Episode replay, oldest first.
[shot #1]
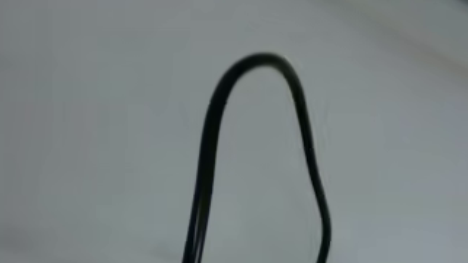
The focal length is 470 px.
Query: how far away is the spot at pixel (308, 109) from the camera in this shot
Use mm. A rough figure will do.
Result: 280
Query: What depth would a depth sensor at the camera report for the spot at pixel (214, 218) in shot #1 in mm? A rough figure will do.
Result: 314
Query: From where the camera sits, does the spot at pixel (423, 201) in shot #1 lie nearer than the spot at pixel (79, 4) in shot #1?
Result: No
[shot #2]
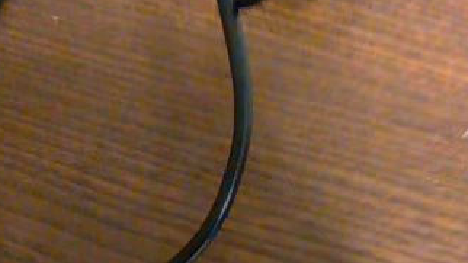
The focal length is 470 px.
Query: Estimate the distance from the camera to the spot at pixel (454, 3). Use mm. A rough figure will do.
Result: 130
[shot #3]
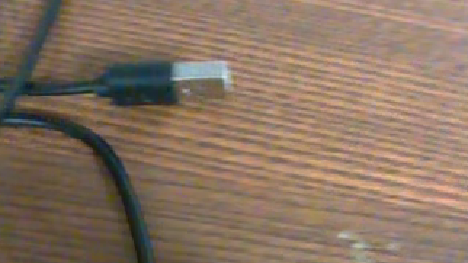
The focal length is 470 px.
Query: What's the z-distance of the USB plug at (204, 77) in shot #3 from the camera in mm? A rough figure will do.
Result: 120
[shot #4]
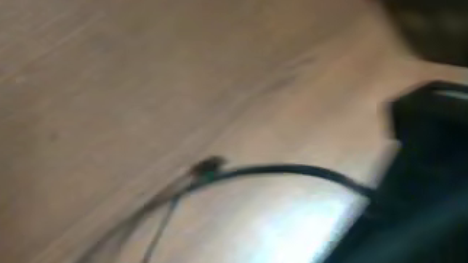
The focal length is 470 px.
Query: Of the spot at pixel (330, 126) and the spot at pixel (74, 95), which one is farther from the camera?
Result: spot at pixel (330, 126)
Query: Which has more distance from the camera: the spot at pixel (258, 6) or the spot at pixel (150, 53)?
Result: spot at pixel (258, 6)
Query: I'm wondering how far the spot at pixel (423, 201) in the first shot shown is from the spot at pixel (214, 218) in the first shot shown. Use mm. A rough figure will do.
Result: 138
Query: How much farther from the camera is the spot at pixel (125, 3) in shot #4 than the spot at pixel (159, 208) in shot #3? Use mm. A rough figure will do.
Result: 388
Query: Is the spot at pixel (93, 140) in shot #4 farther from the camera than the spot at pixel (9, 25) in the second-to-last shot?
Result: Yes
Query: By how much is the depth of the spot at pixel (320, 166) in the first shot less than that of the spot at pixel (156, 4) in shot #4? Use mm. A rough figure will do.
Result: 212
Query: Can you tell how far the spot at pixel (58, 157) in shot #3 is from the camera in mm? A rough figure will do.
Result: 112
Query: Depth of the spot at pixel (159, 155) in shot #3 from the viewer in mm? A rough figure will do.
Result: 115
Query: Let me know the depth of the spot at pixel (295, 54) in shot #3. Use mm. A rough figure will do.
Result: 134
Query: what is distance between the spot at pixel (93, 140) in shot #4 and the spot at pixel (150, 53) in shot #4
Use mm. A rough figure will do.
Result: 114
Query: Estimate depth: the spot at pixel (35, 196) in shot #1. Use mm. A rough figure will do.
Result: 293
